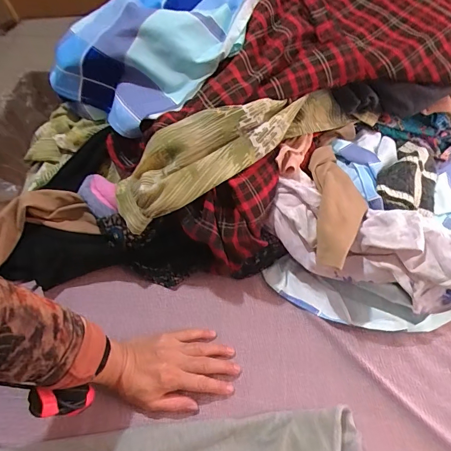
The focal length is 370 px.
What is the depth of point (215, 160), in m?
0.486
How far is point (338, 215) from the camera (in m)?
0.502
